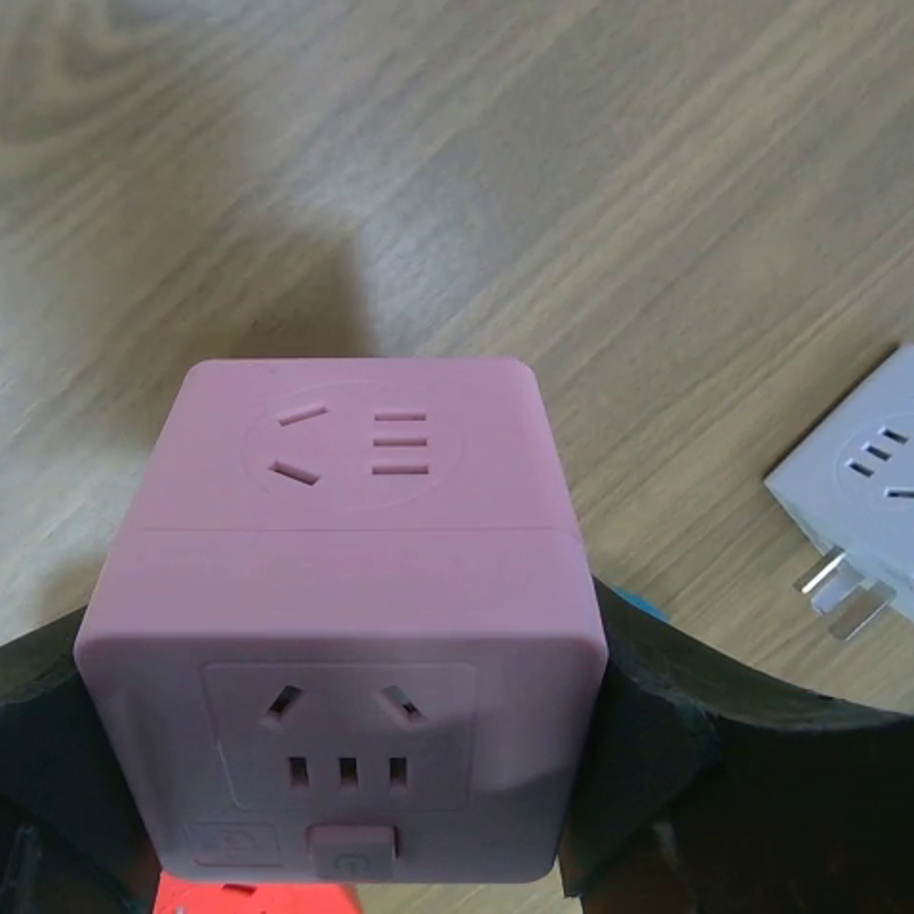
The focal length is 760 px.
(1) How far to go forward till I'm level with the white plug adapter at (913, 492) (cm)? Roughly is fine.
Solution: About 4 centimeters, forward only.
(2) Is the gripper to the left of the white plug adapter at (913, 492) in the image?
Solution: yes
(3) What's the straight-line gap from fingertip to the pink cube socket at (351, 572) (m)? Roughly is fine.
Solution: The pink cube socket at (351, 572) is 0.06 meters away.
